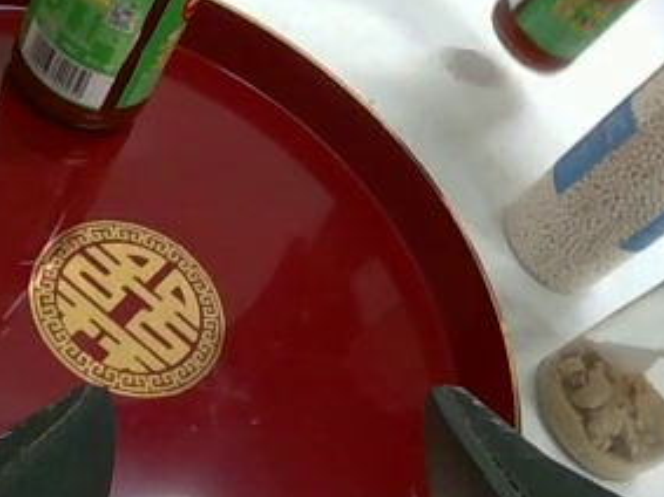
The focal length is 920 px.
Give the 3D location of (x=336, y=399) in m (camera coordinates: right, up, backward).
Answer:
(0.002, -0.056, -0.338)

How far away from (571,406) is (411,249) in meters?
0.10

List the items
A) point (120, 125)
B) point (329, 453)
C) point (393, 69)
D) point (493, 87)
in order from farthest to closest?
1. point (493, 87)
2. point (393, 69)
3. point (120, 125)
4. point (329, 453)

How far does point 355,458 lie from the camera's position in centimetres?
32.6

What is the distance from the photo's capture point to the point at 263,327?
0.34m

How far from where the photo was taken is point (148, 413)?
294 mm

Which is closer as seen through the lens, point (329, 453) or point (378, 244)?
point (329, 453)

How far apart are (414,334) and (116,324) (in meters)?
0.13

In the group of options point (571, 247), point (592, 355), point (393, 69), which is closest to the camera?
point (592, 355)

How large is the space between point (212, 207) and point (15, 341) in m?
0.10

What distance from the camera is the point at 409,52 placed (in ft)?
1.65

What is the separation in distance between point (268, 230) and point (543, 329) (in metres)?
0.14

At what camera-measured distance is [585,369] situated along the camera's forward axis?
0.39m

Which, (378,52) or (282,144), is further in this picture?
(378,52)

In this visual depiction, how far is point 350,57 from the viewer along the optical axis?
0.47 meters

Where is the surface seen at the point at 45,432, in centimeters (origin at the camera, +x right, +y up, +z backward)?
(-3.7, -2.4, -11.6)

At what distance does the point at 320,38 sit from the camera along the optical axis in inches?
18.42

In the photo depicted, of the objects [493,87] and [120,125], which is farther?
[493,87]

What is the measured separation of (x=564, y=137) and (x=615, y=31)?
162 millimetres

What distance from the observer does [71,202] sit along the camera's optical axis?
12.79 inches

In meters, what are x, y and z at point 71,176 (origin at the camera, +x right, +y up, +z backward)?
(-0.095, 0.026, -0.331)

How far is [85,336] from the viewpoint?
0.975 ft
